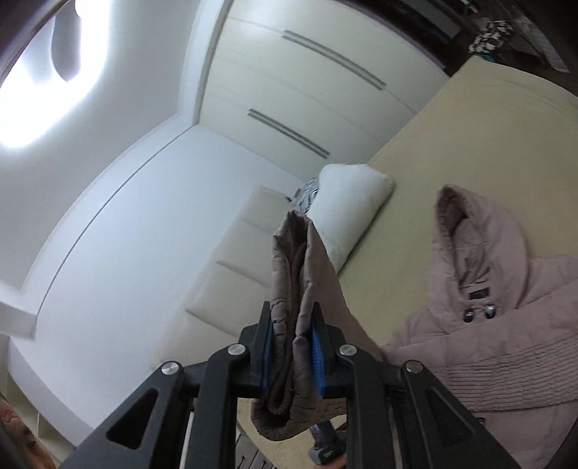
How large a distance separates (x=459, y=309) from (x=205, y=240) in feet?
6.03

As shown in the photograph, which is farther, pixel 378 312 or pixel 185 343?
pixel 185 343

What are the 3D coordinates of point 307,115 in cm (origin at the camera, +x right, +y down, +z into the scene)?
(20.6, -135.4, 189.8)

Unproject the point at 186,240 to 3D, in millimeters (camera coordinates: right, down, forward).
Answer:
(-856, -96, 1756)

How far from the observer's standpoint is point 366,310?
666mm

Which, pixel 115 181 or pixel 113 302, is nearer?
pixel 113 302

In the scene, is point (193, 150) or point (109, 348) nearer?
point (109, 348)

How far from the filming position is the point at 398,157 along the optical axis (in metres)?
0.97

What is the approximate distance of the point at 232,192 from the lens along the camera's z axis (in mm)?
2119

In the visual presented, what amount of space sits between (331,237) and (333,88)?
1579mm

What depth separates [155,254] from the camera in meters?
1.61

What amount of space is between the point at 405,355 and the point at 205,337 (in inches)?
52.96

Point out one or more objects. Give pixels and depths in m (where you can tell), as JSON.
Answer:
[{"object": "padded headboard", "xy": [231, 271], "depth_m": 1.627}, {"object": "mauve quilted hooded coat", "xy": [506, 324]}, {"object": "pillow", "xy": [350, 209], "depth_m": 0.891}, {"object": "beige bed", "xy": [469, 126]}]

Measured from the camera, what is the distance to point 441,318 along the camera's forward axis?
35.7 cm

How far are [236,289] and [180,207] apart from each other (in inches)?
37.69

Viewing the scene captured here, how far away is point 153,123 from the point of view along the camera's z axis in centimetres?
199.0

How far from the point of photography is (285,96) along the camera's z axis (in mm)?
1780

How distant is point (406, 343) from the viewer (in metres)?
0.42
